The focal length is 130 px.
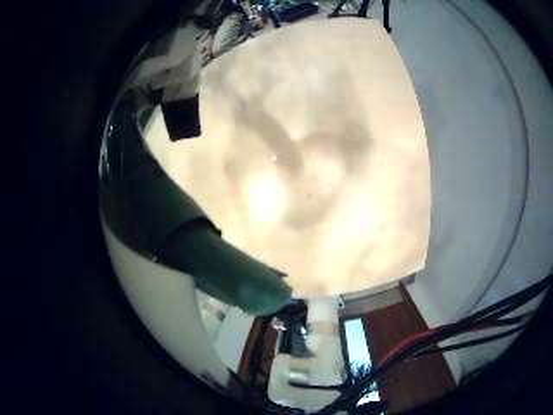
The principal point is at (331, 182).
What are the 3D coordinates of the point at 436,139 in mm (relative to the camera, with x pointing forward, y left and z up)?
(577, -581, 243)

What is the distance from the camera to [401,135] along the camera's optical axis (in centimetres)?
25.3

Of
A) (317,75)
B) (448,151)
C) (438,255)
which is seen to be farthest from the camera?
(438,255)

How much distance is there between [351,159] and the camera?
25.8cm

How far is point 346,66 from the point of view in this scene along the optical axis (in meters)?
0.224

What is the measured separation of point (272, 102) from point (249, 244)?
0.348 meters

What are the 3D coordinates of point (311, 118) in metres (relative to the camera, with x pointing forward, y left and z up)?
(0.242, 0.041, 0.129)

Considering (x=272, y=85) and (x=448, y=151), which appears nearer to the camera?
(x=272, y=85)

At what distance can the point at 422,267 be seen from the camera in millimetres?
315

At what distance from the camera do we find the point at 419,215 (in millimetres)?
284

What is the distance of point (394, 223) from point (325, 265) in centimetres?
20.1

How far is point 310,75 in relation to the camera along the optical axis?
0.226m

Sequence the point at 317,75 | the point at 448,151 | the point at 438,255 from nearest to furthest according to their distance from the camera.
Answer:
1. the point at 317,75
2. the point at 448,151
3. the point at 438,255

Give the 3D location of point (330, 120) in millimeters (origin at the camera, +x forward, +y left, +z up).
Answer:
(244, 3, 125)

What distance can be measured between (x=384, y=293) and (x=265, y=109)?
1.781 m

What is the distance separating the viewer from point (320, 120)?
0.243 meters

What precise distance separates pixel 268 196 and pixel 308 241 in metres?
0.137

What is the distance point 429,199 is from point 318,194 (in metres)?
0.275

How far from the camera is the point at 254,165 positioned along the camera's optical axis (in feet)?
0.832

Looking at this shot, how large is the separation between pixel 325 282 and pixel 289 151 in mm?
354

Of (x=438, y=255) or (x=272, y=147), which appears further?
(x=438, y=255)

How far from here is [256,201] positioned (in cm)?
26.6

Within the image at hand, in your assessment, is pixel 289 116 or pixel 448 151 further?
pixel 448 151
